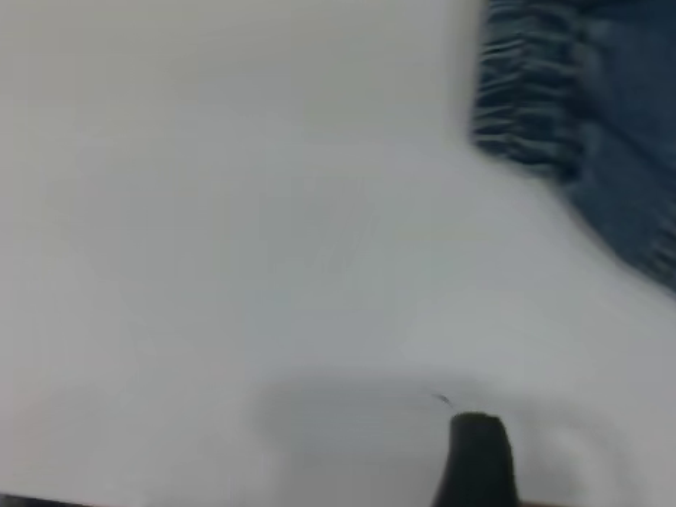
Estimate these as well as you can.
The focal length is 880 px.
- the waistband depth from viewpoint: 32.8 cm
- the spot at pixel (155, 39) depth (from camera): 38.2 cm
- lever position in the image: No lever in view
- viewer distance to the spot at pixel (219, 374): 35.6 cm
